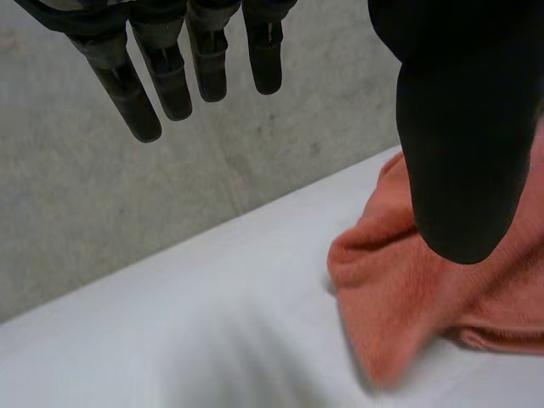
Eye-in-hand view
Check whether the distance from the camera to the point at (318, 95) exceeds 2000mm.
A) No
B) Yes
A)
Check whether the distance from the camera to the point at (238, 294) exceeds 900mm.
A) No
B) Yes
A)
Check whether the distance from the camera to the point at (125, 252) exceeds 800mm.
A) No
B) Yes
A)
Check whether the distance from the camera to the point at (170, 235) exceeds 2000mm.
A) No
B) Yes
A)
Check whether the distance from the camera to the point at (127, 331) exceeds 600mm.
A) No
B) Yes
A)
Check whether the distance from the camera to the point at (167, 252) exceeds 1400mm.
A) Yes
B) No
B)
